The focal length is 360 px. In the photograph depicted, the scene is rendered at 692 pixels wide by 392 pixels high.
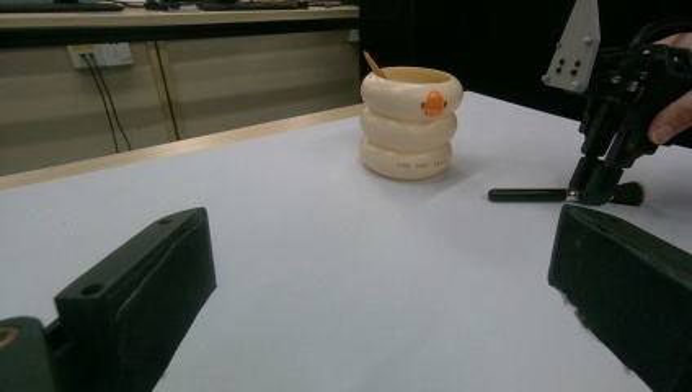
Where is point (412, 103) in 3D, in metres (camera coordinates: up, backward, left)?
(0.086, -0.326, -0.061)

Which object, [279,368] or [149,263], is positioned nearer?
[149,263]

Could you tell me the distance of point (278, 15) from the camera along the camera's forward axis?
123.2 centimetres

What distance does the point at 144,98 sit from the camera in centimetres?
134.0

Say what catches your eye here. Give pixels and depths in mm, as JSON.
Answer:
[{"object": "brush", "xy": [527, 193], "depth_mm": 342}, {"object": "cup", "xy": [405, 121], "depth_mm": 340}]

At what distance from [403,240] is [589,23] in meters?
0.22

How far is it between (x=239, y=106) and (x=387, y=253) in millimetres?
1493

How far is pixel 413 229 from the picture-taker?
0.30m

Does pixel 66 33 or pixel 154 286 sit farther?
pixel 66 33

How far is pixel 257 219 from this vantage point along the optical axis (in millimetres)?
307

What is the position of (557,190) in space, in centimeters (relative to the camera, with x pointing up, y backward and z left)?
(0.6, -34.3, -20.6)

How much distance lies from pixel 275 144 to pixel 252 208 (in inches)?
5.77

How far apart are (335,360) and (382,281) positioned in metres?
0.07

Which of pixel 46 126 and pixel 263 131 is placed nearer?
pixel 263 131

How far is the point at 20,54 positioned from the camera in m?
1.07

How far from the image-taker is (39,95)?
1136 millimetres

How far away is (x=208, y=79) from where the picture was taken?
1469 millimetres

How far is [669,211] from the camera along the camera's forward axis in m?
0.33
